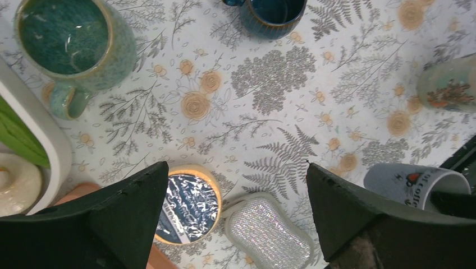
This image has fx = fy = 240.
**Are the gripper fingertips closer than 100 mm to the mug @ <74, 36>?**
No

